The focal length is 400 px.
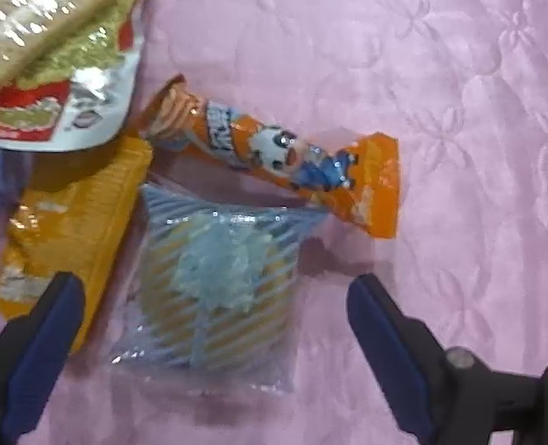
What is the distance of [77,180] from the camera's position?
151 mm

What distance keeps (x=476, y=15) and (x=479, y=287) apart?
15.6 cm

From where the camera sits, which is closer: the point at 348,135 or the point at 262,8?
the point at 348,135

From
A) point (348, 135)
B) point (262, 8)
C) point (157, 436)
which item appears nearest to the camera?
point (157, 436)

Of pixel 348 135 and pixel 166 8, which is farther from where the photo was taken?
pixel 166 8

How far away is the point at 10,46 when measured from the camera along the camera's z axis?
15.0 cm

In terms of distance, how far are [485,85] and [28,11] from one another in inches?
9.65

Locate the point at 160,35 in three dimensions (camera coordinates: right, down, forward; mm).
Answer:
(-58, -97, 183)

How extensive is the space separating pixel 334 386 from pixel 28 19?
0.22 m

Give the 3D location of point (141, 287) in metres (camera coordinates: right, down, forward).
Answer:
(-0.045, 0.023, 0.130)

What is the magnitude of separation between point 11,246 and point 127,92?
0.09 metres

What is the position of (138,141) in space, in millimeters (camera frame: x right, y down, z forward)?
(-55, -33, 153)

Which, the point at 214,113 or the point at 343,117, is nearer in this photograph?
the point at 214,113

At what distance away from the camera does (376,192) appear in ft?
0.44

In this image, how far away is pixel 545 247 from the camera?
0.15 metres

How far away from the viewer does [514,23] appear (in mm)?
189

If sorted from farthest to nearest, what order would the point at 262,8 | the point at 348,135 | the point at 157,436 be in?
the point at 262,8 > the point at 348,135 > the point at 157,436

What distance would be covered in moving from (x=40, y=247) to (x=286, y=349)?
0.352 feet

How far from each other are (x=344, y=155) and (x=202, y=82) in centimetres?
8.2

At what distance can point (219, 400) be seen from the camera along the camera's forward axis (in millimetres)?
137

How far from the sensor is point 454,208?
0.16 metres

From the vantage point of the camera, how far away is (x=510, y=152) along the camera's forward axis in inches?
6.51

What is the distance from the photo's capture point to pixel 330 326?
0.14 meters
